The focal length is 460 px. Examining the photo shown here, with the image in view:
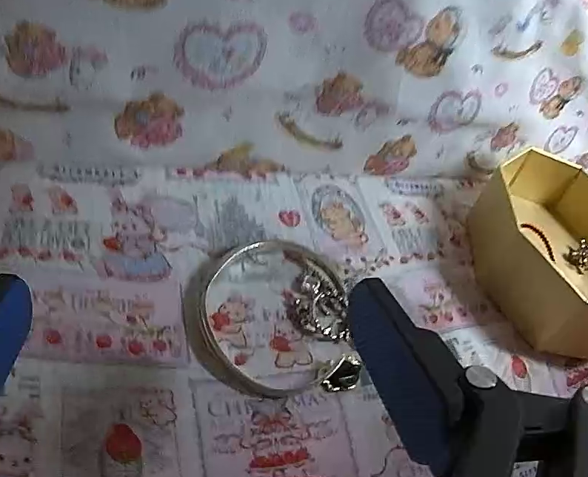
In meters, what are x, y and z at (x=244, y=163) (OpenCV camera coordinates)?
(-0.024, -0.036, 0.214)

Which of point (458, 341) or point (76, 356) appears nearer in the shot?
point (76, 356)

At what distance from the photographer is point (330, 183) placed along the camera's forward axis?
0.233 m

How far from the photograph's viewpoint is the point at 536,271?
19.6 centimetres

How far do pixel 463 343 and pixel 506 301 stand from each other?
3.9 centimetres

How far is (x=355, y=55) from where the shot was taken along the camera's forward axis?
0.182 metres

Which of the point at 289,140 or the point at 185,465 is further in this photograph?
the point at 289,140

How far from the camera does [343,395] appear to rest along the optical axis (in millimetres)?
164

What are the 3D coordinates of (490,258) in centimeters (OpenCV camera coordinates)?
(10.3, 1.4, 22.2)

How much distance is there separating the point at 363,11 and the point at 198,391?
0.154m

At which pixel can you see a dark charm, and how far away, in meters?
[326, 330], 0.178 meters

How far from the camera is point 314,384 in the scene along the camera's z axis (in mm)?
162

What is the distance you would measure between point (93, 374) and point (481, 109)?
0.748 ft

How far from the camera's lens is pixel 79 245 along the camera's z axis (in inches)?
6.22

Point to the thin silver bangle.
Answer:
(252, 322)

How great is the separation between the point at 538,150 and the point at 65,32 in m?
0.271

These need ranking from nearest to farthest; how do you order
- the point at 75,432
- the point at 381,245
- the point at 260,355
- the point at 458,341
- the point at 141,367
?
the point at 75,432 → the point at 141,367 → the point at 260,355 → the point at 458,341 → the point at 381,245

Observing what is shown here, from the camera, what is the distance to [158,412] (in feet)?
0.438

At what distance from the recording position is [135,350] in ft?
0.470
